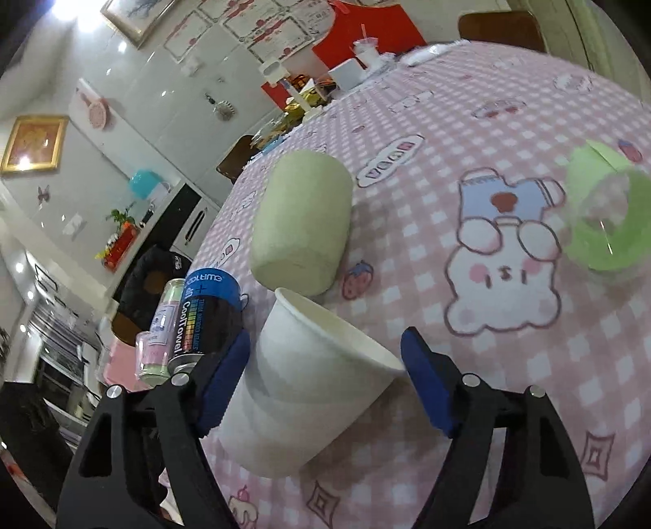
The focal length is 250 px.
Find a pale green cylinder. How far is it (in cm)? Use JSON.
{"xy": [301, 224], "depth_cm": 16.3}
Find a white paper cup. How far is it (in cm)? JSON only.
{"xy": [315, 372], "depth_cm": 9.0}
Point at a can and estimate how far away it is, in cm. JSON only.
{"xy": [208, 318], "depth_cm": 19.1}
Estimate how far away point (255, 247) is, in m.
0.168
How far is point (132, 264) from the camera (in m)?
0.934
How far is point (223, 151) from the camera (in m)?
1.246
